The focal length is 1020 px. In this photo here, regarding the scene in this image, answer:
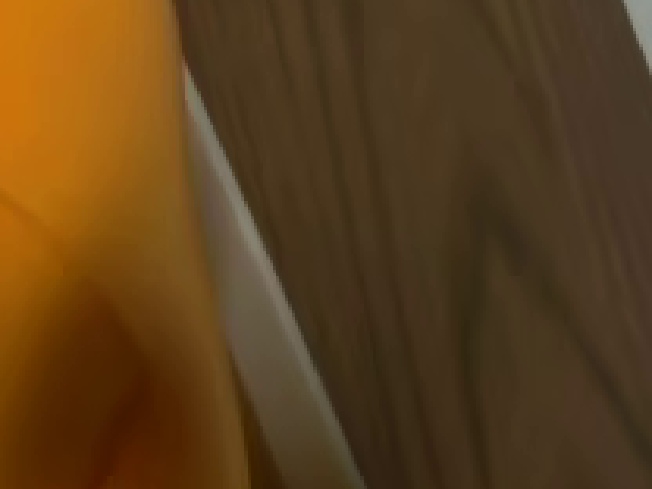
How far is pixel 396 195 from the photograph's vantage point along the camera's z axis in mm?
301

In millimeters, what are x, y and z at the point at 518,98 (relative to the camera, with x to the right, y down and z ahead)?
(57, -46, 347)

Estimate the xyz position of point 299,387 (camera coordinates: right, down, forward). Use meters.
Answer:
(-0.005, 0.022, 0.164)

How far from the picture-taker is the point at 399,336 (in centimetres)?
28.6

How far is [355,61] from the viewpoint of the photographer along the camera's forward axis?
0.307 meters

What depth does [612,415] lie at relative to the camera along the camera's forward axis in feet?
1.078

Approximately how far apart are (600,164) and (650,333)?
0.056 m

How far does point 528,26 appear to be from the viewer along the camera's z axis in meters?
0.361

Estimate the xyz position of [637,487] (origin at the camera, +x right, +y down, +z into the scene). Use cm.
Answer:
(8.6, 7.0, 32.6)

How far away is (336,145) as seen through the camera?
293 millimetres

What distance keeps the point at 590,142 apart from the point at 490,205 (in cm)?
5.7

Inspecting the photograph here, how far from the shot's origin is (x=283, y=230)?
27.2 centimetres

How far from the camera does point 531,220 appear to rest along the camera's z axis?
1.090ft

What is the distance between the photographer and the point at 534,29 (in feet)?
1.188
